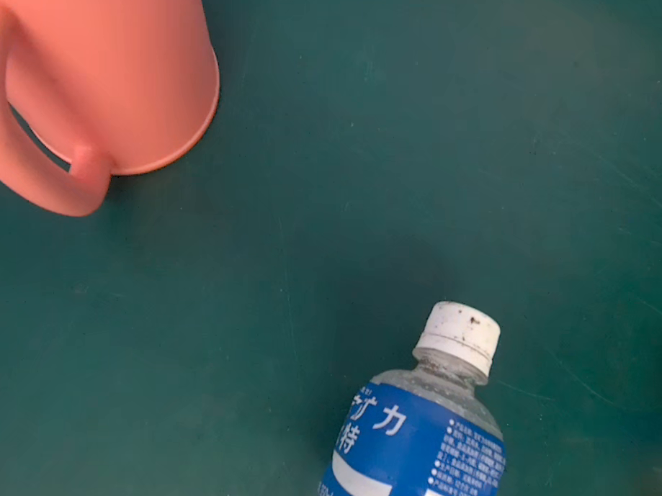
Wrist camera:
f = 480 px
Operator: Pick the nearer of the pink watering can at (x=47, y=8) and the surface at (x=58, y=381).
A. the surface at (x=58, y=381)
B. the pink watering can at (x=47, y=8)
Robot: B
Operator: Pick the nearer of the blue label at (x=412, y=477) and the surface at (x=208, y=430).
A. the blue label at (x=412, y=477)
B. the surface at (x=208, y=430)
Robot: A
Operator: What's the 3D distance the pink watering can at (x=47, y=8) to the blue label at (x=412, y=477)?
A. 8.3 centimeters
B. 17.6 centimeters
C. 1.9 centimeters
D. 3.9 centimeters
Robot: B
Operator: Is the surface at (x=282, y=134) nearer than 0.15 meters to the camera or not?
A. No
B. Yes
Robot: A
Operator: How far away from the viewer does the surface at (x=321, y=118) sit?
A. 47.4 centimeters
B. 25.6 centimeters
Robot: B
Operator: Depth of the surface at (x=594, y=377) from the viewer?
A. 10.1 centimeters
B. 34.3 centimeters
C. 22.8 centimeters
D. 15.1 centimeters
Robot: C
